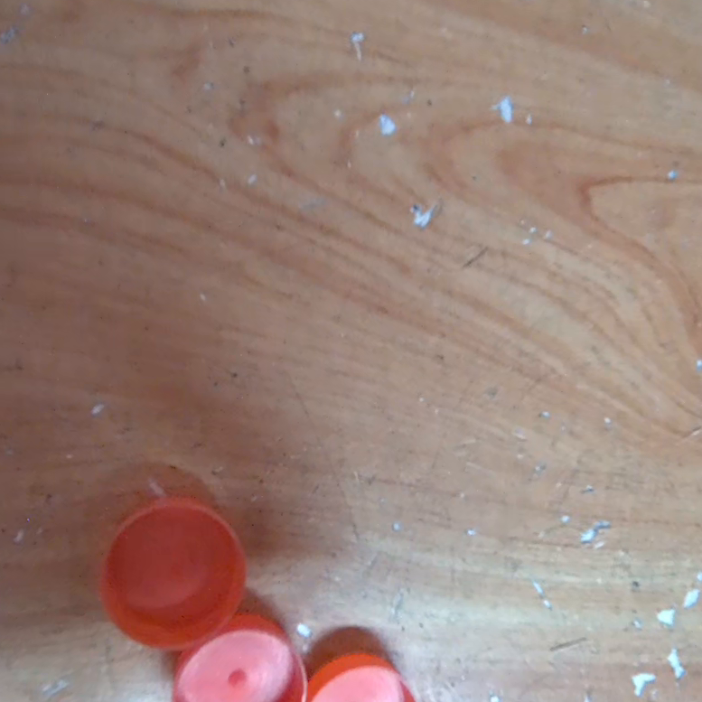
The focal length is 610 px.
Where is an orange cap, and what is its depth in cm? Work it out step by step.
Location: (173, 559)
Opposite edges: (122, 524), (222, 625)
Size in the image = √((222 − 122)² + (625 − 524)²) = 142 px
Real size ≈ 2.7 cm
Depth = focal length × real size / size in the image = 610 × 2.7 / 142 = 11.6 cm
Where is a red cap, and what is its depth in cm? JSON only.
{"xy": [239, 687], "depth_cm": 12.5}
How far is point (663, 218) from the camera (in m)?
0.142
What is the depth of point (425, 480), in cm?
13.4
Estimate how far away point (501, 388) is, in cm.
13.6
